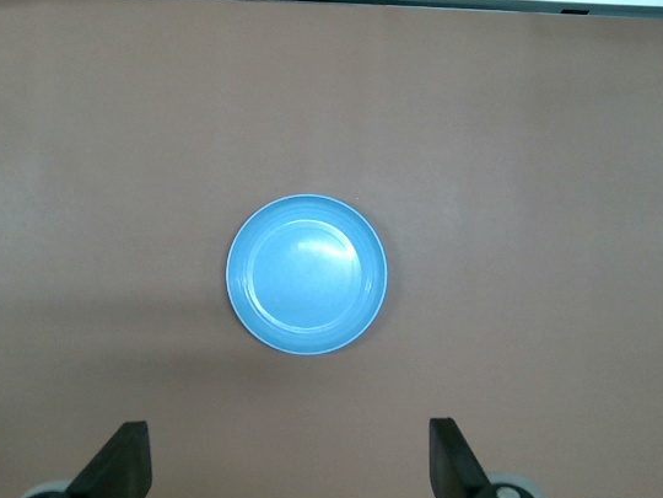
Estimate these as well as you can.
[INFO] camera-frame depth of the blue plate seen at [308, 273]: 602 mm.
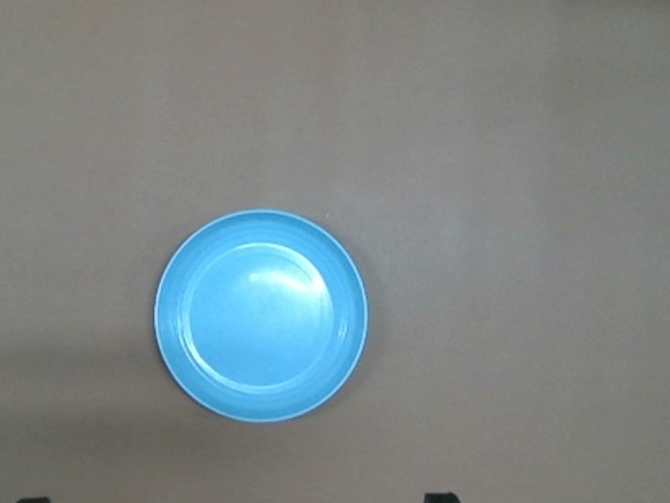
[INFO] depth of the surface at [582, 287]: 634 mm.
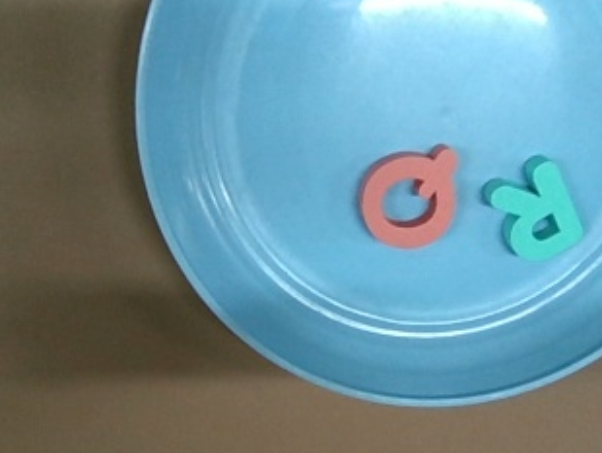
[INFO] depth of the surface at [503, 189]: 255 mm.
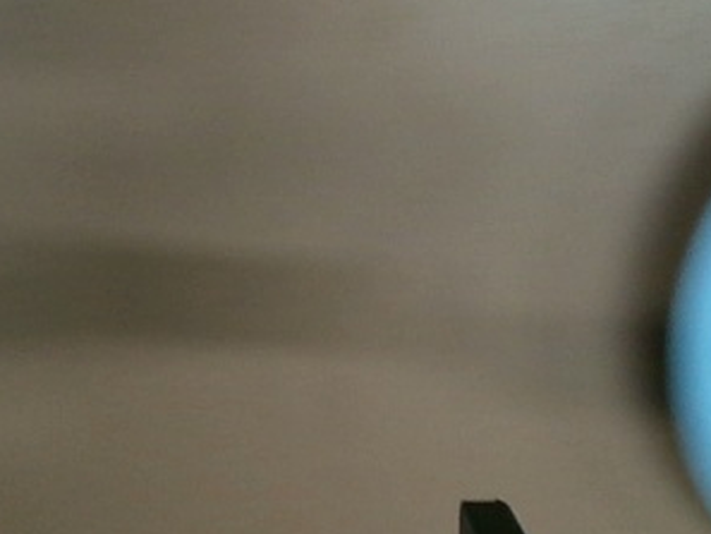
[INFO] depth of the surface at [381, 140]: 272 mm.
